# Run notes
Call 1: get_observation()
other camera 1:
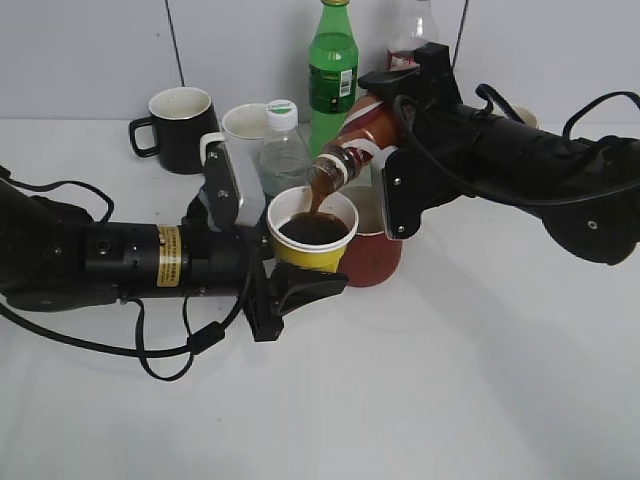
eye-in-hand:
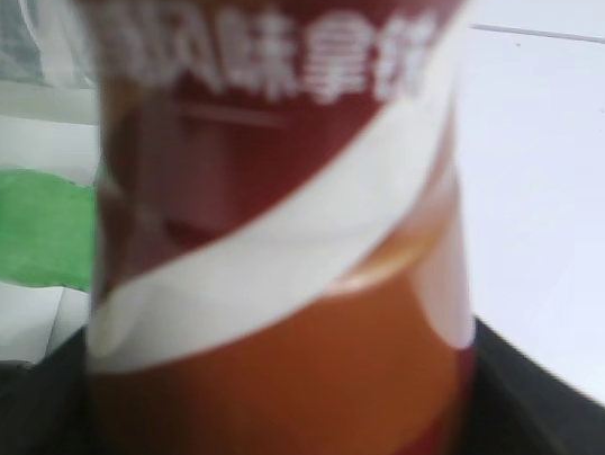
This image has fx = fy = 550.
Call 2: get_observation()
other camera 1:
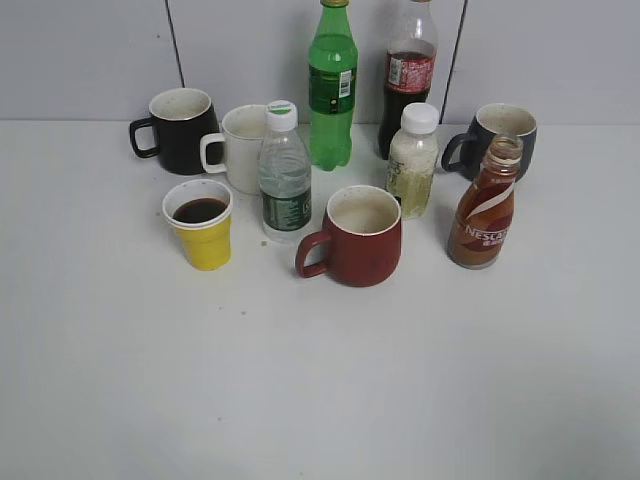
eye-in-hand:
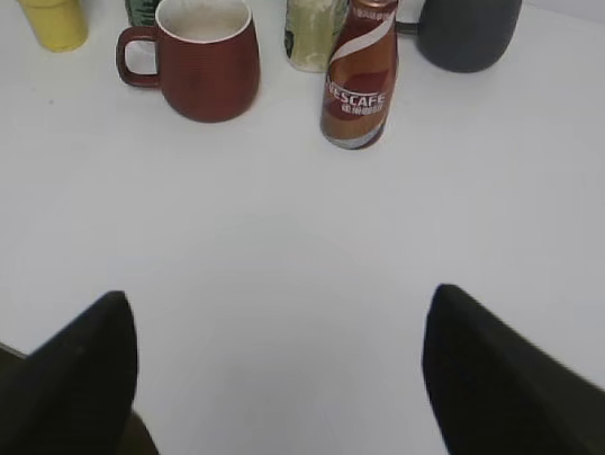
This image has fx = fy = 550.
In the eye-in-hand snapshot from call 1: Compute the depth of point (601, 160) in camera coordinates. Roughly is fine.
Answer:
465 millimeters
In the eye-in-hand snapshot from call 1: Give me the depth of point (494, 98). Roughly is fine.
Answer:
463 millimeters
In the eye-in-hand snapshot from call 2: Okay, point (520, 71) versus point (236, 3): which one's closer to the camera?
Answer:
point (236, 3)
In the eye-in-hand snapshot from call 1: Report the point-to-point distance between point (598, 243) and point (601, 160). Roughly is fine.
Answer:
69 millimeters
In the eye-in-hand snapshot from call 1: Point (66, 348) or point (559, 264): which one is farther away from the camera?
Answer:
point (559, 264)
